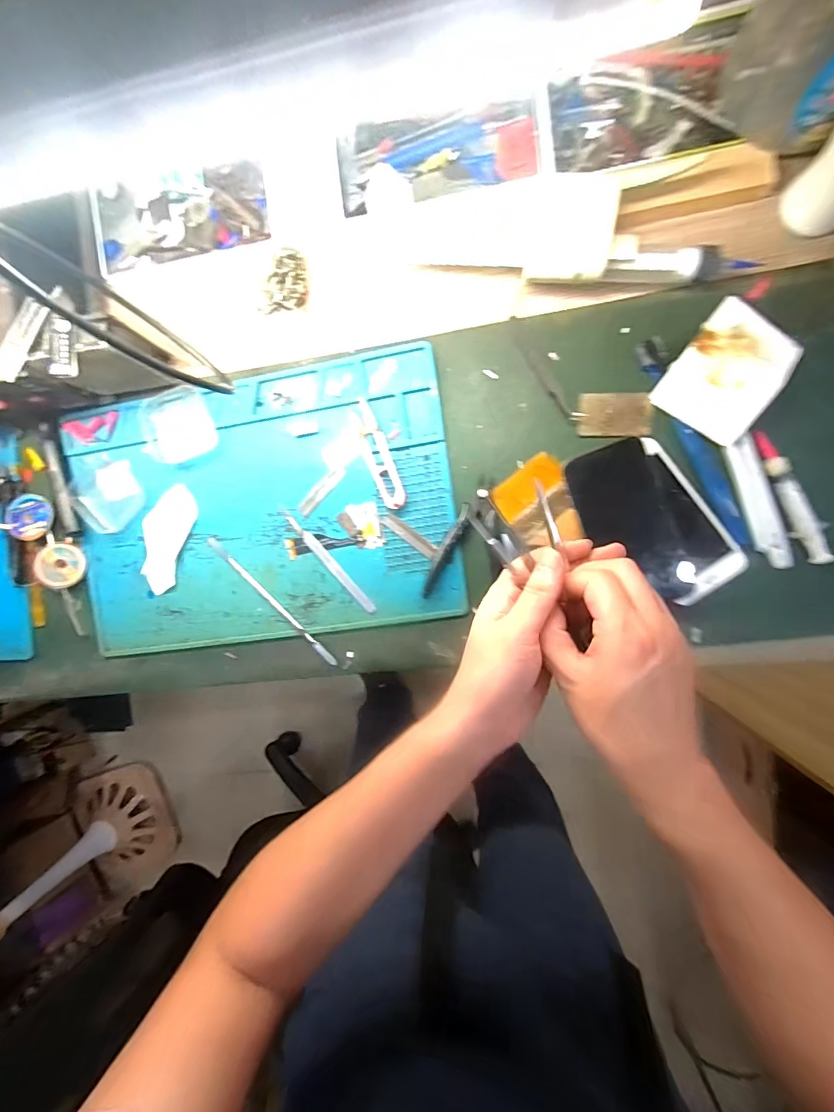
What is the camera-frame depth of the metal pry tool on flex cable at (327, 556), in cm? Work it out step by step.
Opposite edges: (284, 511), (373, 614)
Physical span across the view ≈ 12.9 cm
Apparent span = √((373 - 284)² + (614 - 511)²) = 136 px
Focal length ≈ 440 px
Distance = focal length × physical span / apparent span = 440 × 12.9 / 136 = 41.7 cm
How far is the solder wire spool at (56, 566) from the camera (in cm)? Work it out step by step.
Opposite edges: (32, 566), (87, 566)
Physical span across the view ≈ 5.6 cm
Apparent span = 87 - 32 = 55 px
Distance = focal length × physical span / apparent span = 440 × 5.6 / 55 = 44.8 cm
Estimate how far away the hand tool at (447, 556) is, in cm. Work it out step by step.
Opposite edges: (470, 509), (421, 593)
Physical span across the view ≈ 8.7 cm
Apparent span = √((470 - 421)² + (593 - 509)²) = 97 px
Distance = focal length × physical span / apparent span = 440 × 8.7 / 97 = 39.5 cm
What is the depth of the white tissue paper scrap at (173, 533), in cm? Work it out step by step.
Opposite edges: (186, 486), (151, 593)
Physical span across the view ≈ 11.2 cm
Apparent span = √((186 - 151)² + (593 - 486)²) = 113 px
Distance = focal length × physical span / apparent span = 440 × 11.2 / 113 = 43.6 cm
